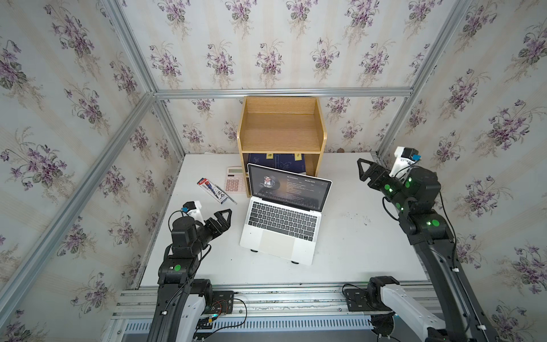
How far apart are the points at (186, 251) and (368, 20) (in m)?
1.008
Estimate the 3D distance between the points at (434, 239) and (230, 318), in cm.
66.1
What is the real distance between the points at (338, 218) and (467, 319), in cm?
59.0
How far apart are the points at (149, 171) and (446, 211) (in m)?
1.281
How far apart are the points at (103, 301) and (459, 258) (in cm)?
126.3
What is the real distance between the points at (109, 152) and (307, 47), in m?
0.826
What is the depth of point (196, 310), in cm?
59.7
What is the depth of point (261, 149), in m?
0.799
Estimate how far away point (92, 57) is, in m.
0.657
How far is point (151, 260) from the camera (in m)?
0.853
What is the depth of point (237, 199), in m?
1.031
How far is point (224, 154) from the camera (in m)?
1.247
